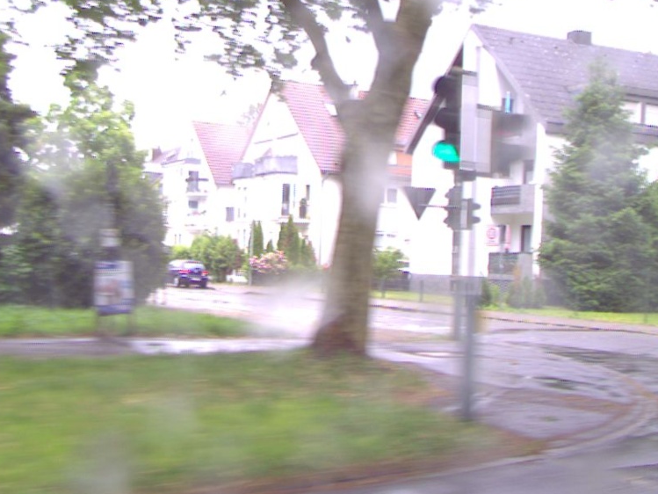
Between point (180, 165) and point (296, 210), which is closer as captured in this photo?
point (296, 210)

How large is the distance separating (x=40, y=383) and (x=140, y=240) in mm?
15138

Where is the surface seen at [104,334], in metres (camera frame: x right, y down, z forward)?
(-3.55, 1.32, 13.31)

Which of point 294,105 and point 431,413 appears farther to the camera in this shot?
point 294,105

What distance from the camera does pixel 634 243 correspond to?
111 ft

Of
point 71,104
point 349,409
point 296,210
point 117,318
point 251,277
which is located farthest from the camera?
point 296,210

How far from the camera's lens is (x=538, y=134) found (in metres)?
37.1

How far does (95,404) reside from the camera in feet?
23.2

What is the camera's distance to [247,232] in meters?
48.3

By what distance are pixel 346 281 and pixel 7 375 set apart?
14.3ft

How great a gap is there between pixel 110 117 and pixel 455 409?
32.7m

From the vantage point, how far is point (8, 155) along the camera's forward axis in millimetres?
23516

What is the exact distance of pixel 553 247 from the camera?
1325 inches

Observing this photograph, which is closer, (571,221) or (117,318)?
(117,318)

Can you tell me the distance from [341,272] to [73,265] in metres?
13.1

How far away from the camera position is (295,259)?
4843cm

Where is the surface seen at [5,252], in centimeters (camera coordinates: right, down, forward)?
(-846, 13, 2190)

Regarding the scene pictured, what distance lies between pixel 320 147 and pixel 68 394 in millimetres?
47148

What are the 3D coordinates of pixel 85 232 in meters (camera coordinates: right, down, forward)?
(-6.30, -0.36, 21.85)

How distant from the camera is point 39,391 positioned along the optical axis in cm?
761

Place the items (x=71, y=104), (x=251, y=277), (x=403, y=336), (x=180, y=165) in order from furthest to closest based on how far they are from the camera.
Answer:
(x=180, y=165) > (x=251, y=277) > (x=71, y=104) > (x=403, y=336)

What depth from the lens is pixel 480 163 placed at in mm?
7912

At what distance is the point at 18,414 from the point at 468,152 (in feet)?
14.5
